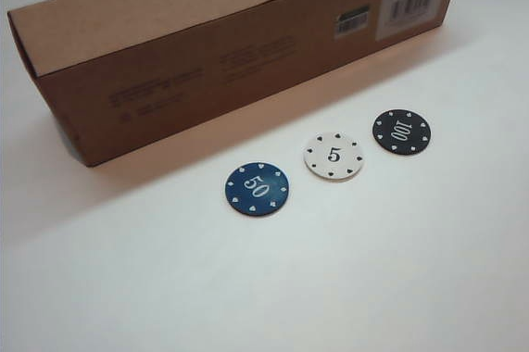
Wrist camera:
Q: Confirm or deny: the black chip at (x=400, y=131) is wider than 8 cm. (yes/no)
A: No.
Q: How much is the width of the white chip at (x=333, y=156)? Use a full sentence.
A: Width-wise, the white chip at (x=333, y=156) comes in at 3.8 cm.
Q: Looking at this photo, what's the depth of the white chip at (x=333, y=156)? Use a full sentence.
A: The depth of the white chip at (x=333, y=156) is 26.8 cm.
